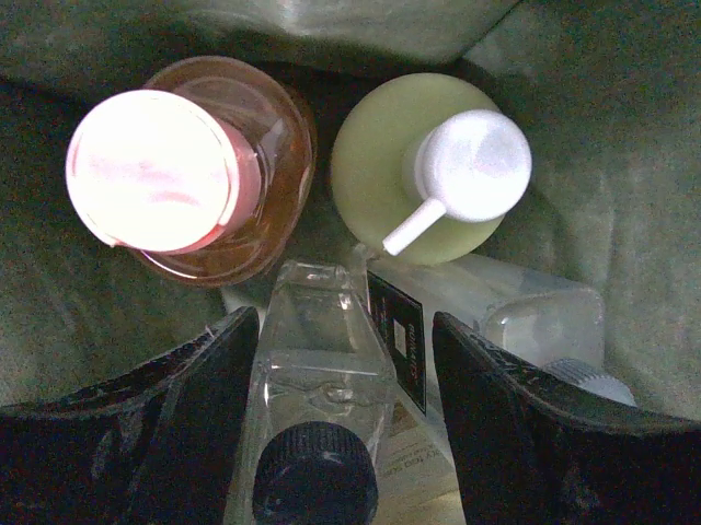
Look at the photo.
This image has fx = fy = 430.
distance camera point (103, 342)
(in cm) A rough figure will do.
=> Approximately 14 centimetres.
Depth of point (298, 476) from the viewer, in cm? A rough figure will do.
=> Roughly 9 centimetres.
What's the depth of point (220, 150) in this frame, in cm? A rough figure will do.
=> Somewhere near 8 centimetres.
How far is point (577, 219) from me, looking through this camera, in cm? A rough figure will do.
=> Estimated at 16 centimetres.
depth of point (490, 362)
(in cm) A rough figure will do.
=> Somewhere near 10 centimetres.
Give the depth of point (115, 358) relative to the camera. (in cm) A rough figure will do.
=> 14 centimetres, roughly.
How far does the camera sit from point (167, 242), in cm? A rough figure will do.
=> Its depth is about 8 centimetres.
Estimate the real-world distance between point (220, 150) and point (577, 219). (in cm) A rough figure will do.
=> My estimate is 14 centimetres.
